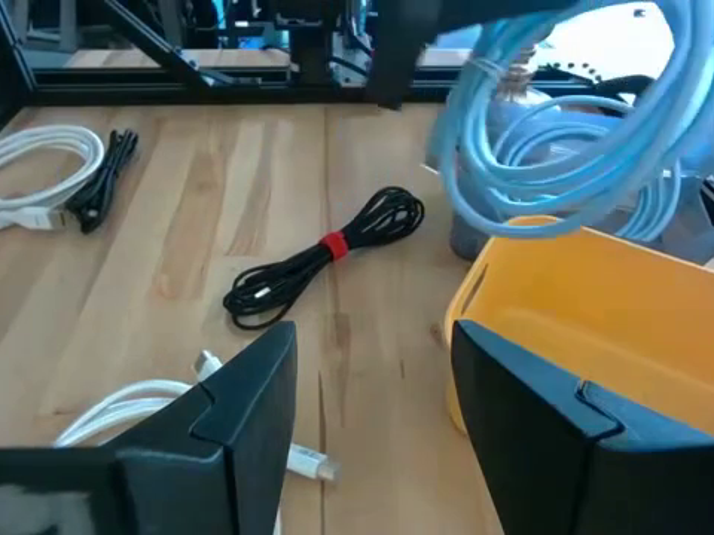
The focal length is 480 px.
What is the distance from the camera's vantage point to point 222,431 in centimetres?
6.1

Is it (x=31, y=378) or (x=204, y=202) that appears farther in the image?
(x=204, y=202)

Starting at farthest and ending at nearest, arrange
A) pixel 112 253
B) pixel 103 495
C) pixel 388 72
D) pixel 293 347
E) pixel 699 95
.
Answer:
pixel 112 253
pixel 388 72
pixel 699 95
pixel 293 347
pixel 103 495

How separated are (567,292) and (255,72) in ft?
1.581

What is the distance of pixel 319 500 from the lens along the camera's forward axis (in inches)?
10.27

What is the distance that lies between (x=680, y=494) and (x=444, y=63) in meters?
0.690

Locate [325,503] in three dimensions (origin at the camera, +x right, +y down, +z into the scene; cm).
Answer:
(-1.8, 12.7, 26.0)

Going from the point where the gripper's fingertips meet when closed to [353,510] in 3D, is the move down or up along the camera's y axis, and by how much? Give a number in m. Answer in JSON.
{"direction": "down", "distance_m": 0.112}

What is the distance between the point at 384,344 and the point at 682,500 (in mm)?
292

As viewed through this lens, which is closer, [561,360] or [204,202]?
[561,360]

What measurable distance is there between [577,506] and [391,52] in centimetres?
18.6

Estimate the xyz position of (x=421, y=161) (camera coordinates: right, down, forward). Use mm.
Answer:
(68, -113, 515)

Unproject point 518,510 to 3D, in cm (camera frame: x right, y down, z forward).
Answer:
(2.8, 4.2, 8.5)

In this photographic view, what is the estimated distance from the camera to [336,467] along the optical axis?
0.269 meters

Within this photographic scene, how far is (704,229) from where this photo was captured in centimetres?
34.8

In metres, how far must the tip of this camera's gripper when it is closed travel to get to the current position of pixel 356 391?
0.211

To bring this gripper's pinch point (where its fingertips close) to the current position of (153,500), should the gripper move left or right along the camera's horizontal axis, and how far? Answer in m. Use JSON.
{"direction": "left", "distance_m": 0.024}

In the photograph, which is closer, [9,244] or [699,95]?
[699,95]

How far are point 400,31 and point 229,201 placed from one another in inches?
11.58

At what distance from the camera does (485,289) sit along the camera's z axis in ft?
1.030

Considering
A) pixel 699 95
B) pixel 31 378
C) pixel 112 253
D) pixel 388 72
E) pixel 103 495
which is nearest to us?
pixel 103 495

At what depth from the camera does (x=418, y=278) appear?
15.27 inches

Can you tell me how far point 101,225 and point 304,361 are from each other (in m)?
0.236

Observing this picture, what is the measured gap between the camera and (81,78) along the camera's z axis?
0.605 m

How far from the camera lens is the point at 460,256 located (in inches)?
16.09

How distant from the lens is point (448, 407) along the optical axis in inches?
11.97

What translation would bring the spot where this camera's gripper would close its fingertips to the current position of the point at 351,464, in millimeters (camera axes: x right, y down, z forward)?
(-10, 95, 167)
